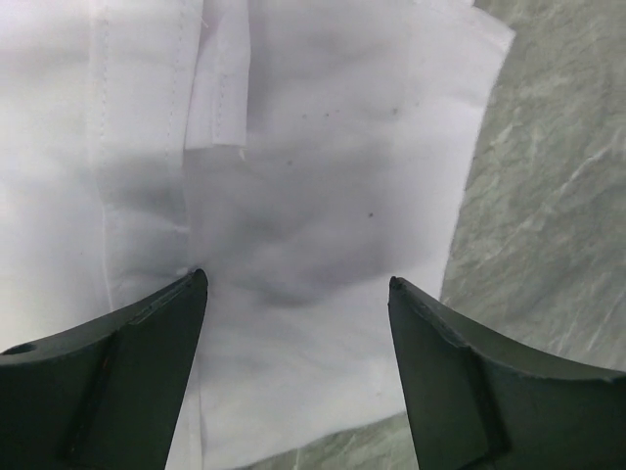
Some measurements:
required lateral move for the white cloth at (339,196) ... Right.
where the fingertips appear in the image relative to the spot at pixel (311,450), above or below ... Above.
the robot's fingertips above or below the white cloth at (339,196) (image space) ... Below.
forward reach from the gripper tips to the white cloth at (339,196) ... 4.0 cm.
